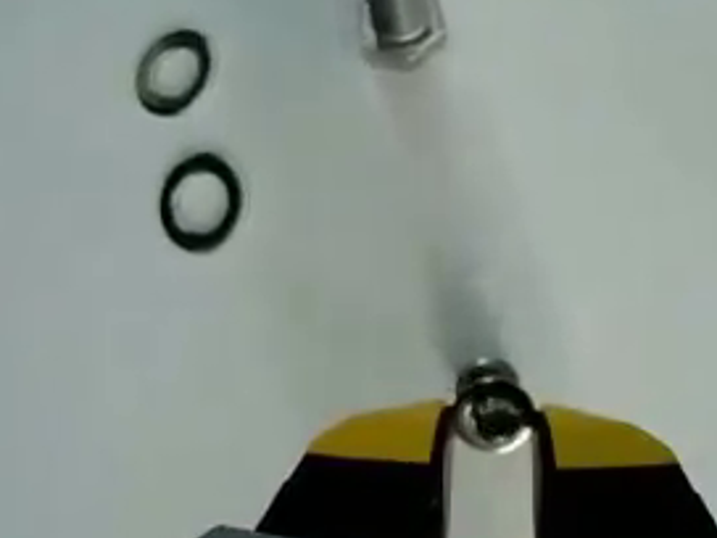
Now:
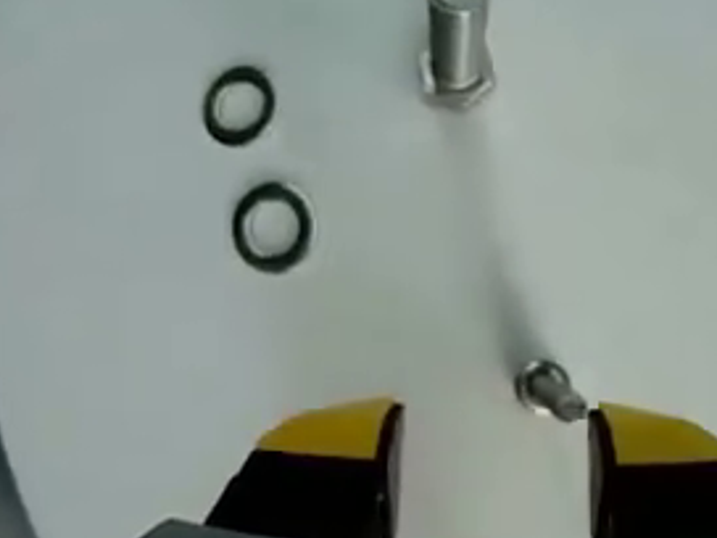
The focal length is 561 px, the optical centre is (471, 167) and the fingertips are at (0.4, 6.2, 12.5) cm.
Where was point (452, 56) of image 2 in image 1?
[389, 1]
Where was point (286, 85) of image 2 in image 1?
[223, 49]
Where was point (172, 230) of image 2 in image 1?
[104, 212]
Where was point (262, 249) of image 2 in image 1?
[190, 226]
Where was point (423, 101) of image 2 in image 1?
[365, 59]
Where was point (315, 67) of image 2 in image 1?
[254, 29]
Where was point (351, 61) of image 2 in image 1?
[293, 21]
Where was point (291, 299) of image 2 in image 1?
[218, 279]
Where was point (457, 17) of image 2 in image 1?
out of view
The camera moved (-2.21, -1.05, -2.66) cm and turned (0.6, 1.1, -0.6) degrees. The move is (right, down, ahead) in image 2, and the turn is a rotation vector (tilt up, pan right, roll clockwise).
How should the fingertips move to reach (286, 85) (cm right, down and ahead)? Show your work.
Same point in image 1: (223, 49)
Lens distortion: too large to triangulate
Estimated depth ≈ 22.4 cm
Right of the camera ≈ -7.8 cm
Down from the camera ≈ -3.4 cm
Offset = (right, down, depth) − fingertips = (-7.8, -3.4, 22.4) − (0.4, 6.2, 12.5) = (-8.2, -9.6, 9.9) cm
Is that point where the fingertips would close? no
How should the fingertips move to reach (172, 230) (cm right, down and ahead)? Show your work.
Same point in image 1: (104, 212)
Lens distortion: too large to triangulate
Estimated depth ≈ 20.6 cm
Right of the camera ≈ -12.3 cm
Down from the camera ≈ 2.6 cm
Offset = (right, down, depth) − fingertips = (-12.3, 2.6, 20.6) − (0.4, 6.2, 12.5) = (-12.7, -3.6, 8.1) cm
Is that point where the fingertips would close? no
